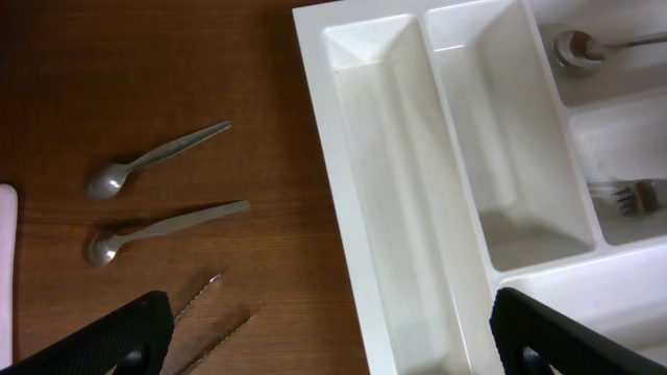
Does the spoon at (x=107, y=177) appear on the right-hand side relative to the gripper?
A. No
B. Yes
A.

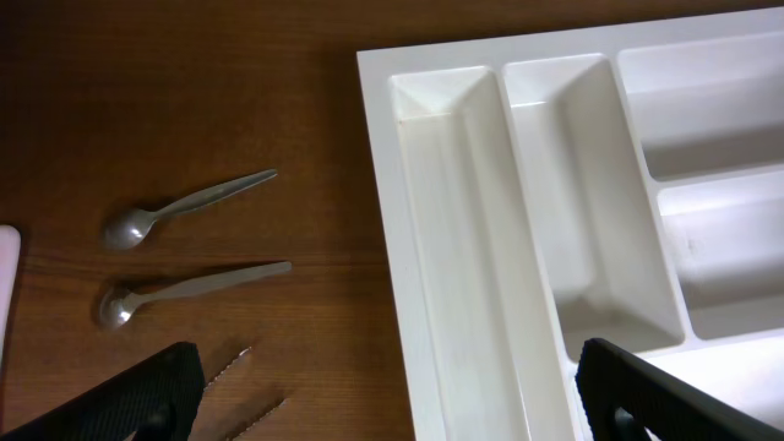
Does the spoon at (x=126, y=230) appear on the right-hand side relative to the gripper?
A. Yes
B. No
B.

